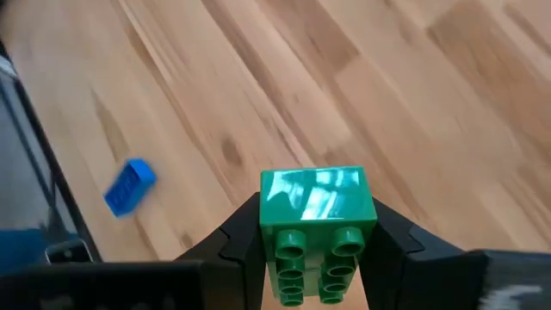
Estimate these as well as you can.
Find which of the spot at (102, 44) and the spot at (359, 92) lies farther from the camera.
The spot at (102, 44).
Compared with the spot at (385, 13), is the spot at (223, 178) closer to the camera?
No.
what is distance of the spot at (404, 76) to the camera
About 22.0 cm.
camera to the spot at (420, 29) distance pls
About 21.4 cm.
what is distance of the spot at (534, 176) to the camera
About 19.0 cm.
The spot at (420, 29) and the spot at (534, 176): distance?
About 13.2 cm.
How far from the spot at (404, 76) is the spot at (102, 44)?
About 36.3 cm.
